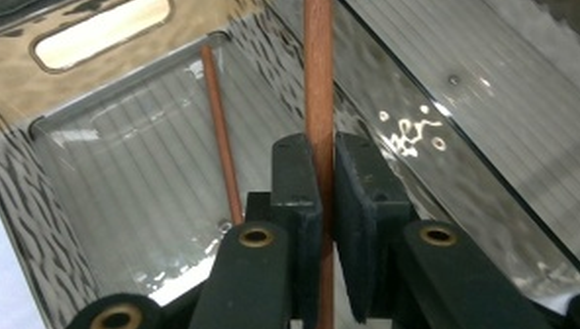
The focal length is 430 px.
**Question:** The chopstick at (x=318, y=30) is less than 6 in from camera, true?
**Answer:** Yes

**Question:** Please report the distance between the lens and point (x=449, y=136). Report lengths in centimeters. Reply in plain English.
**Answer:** From where the picture was taken, point (x=449, y=136) is about 20.1 cm away.

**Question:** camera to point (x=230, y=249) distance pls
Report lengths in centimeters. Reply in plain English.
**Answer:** Point (x=230, y=249) is at a depth of 6.8 cm.

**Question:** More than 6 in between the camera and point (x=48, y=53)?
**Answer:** Yes

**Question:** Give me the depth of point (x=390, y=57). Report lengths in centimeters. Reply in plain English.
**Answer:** The estimated depth of point (x=390, y=57) from the camera is 20.9 cm.

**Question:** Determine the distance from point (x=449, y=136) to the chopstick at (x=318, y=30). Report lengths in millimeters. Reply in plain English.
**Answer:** distance from point (x=449, y=136) to the chopstick at (x=318, y=30) is roughly 131 mm

